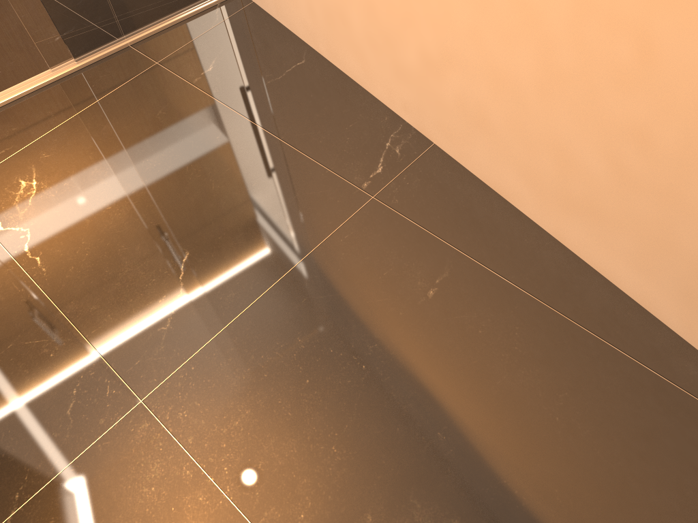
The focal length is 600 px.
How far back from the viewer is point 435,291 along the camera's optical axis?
1857 millimetres

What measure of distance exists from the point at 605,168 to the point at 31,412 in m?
1.75

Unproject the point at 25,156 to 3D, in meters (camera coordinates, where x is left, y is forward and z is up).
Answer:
(1.32, 2.46, 0.43)

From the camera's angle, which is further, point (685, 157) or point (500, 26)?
point (500, 26)

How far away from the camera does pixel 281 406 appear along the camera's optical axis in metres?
1.69

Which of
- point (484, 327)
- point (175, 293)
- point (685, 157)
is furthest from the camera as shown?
point (175, 293)

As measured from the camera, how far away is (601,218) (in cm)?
169

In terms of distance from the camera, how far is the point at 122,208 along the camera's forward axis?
2227 mm

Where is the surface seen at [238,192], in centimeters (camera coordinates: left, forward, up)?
(40, 221, 25)

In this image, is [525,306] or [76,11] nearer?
[525,306]

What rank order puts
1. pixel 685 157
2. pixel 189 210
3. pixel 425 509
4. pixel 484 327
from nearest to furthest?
pixel 685 157, pixel 425 509, pixel 484 327, pixel 189 210

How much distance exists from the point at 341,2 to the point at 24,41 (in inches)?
69.0

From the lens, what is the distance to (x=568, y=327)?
173cm

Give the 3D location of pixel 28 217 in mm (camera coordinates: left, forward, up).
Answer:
(1196, 2254, 164)

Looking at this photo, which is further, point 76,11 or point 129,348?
point 76,11

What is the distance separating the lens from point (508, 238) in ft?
6.38

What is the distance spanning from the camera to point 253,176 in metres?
2.25

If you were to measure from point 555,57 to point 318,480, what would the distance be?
123cm

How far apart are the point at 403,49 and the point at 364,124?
0.36 metres

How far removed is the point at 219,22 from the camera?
289 cm

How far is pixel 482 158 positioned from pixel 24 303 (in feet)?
5.26

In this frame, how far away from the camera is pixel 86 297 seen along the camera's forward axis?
6.56ft

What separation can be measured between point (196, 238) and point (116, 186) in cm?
46
